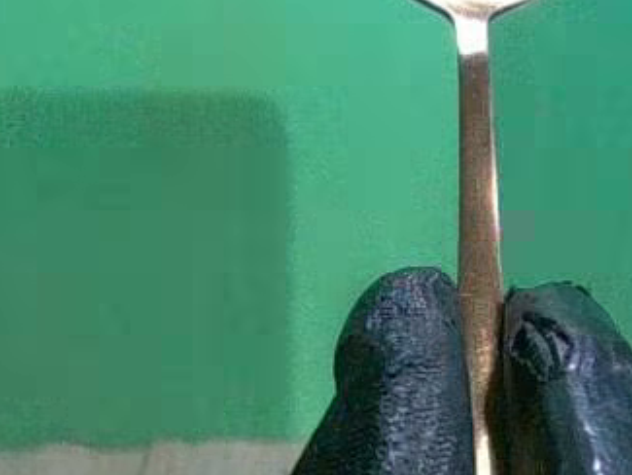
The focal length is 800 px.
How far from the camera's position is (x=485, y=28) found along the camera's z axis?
122 mm

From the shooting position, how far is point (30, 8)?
33.4 cm

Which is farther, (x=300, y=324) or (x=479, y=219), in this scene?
(x=300, y=324)

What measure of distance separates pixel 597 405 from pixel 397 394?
17 mm

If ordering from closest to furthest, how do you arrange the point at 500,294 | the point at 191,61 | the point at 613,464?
1. the point at 613,464
2. the point at 500,294
3. the point at 191,61

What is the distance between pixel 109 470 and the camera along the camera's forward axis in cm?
39.7

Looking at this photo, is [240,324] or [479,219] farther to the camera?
[240,324]

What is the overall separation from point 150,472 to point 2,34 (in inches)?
8.20

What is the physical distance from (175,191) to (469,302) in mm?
284

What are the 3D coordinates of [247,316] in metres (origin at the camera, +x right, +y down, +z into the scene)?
(-0.032, 0.038, 0.387)

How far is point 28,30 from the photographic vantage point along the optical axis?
337 mm

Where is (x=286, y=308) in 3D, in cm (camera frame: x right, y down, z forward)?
(-1.3, 3.4, 38.6)

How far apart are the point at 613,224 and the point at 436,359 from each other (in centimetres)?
32.8

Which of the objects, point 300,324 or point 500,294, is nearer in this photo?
point 500,294

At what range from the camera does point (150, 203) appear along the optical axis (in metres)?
0.365

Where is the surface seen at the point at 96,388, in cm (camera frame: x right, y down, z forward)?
(-10.5, 7.3, 39.9)

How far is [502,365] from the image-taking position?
87 millimetres

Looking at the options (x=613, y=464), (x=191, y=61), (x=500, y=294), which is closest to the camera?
(x=613, y=464)

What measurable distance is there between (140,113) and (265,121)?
0.171 ft

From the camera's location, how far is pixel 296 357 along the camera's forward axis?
397mm

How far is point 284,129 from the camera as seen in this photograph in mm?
354

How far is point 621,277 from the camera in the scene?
15.17 inches

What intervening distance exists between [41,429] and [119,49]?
0.626 feet
